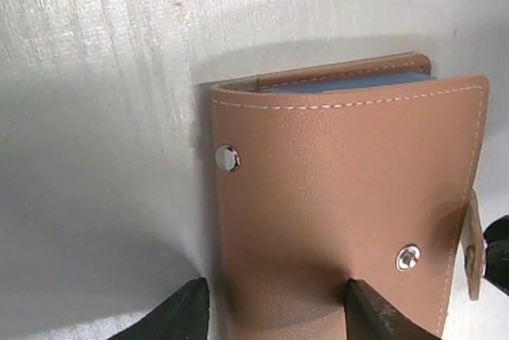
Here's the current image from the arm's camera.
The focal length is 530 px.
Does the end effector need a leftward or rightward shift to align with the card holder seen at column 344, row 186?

Right, no doubt.

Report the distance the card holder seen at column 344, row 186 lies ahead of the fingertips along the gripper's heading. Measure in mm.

About 14 mm, forward only.

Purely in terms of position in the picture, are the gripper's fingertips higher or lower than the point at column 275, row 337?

The gripper's fingertips are higher in the picture.

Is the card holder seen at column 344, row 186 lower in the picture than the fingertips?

No.

